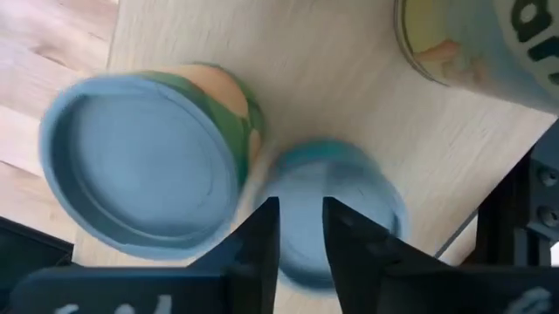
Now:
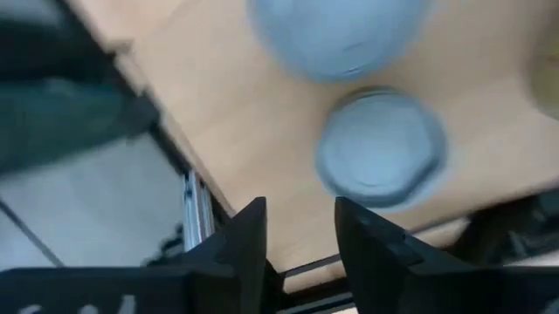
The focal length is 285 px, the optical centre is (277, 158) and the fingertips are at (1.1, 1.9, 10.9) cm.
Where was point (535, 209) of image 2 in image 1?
[532, 172]
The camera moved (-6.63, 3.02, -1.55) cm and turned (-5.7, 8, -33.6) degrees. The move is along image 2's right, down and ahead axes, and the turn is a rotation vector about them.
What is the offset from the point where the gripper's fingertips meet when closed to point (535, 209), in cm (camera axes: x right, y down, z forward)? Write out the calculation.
In image 1: (532, 172)
Lens distortion: small
Without the rotation = (532, 172) rotated by (5.7, -8, 33.6) degrees = (430, 257)
Shift in x = 430 - 535 = -105 px
Pixels from centre = 430 - 277 = 153 px
Depth = (focal length * move right - pixels from centre * move ahead) / shift = (285 * (-6.63) - 153 * (-1.55)) / (-105) = (-1889.55 - (-237.15)) / (-105) = -1652.4 / (-105) = 15.7 cm
Right of the camera: about 14.4 cm
Down from the camera: about 2.9 cm
From the fingertips = (right, down, depth) - fingertips = (14.4, 2.9, 15.7) - (1.1, 1.9, 10.9) = (13.3, 1.0, 4.8) cm
Between the fingers? no
